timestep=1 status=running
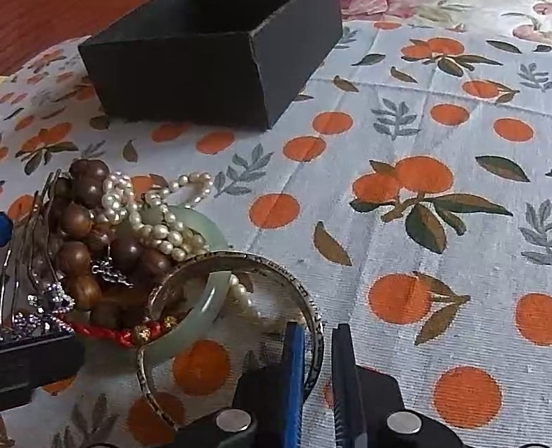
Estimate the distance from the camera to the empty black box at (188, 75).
21.6cm
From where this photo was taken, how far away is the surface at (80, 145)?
26.0cm
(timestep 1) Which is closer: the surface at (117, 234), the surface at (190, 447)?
the surface at (190, 447)
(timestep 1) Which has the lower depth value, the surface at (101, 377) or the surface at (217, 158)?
the surface at (101, 377)
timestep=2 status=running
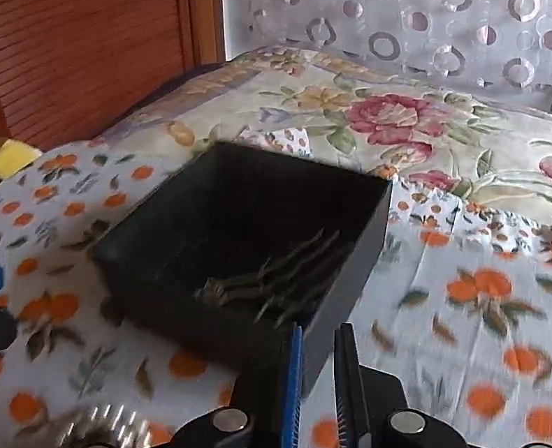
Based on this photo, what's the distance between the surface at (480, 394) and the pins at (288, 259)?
13.6cm
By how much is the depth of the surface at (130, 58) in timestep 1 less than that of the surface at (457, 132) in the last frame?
77.7cm
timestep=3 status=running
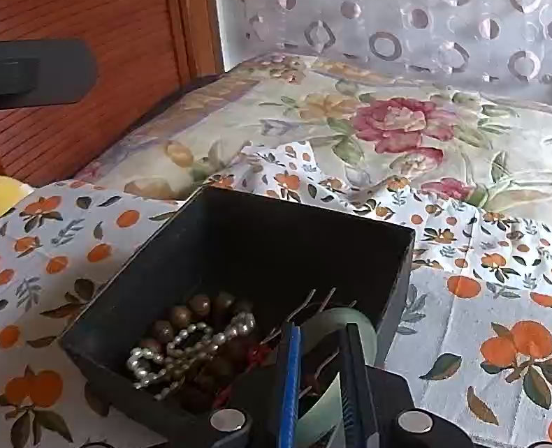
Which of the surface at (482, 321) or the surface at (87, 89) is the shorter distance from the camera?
the surface at (87, 89)
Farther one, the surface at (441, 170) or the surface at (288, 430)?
the surface at (441, 170)
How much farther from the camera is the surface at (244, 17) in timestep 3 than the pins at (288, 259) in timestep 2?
185.3cm
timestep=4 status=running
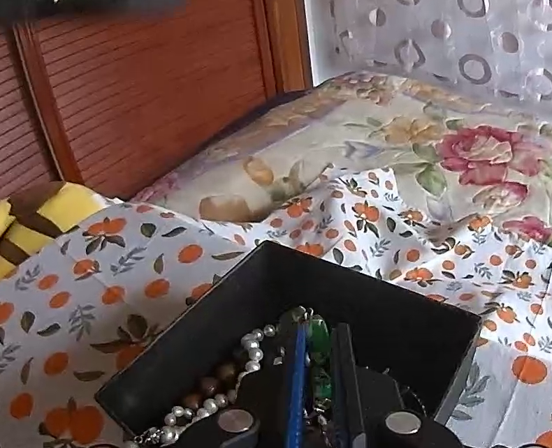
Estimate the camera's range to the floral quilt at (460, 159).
93.0cm
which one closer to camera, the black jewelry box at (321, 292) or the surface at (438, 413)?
the surface at (438, 413)
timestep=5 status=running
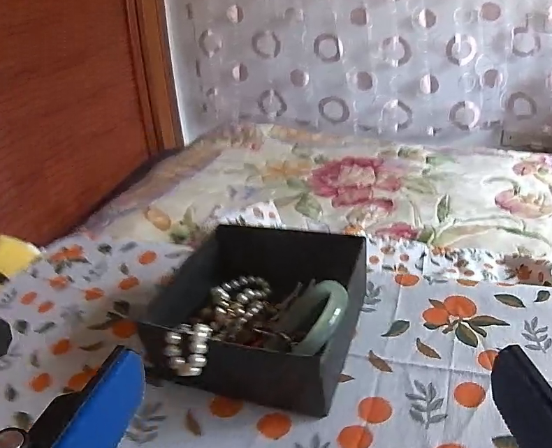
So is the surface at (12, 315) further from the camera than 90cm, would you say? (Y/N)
N
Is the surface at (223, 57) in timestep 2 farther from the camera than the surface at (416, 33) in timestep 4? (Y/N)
Y
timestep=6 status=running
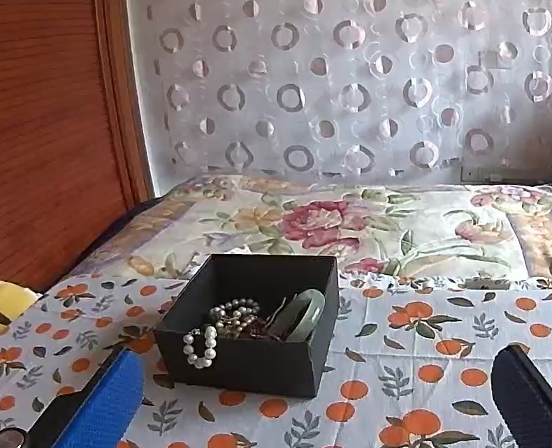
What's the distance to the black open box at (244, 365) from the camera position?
31.0cm
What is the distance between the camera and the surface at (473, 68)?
184.4cm
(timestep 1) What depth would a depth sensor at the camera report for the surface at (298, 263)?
16.3cm
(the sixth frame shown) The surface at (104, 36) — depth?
128.0cm
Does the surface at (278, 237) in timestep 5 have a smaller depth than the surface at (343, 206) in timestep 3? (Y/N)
Y
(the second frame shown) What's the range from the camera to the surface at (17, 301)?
26.4cm
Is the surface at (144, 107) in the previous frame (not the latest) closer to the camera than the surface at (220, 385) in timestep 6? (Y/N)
N
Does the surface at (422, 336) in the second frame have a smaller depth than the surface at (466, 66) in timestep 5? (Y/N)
Y
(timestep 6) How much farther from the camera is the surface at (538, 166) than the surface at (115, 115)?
51.3cm
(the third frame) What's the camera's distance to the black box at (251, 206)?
24.2cm
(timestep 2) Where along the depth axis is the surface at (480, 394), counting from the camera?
19.2cm
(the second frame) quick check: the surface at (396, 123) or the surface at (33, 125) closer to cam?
the surface at (33, 125)
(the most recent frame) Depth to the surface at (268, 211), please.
140.3cm
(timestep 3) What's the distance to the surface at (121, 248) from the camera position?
31.2cm
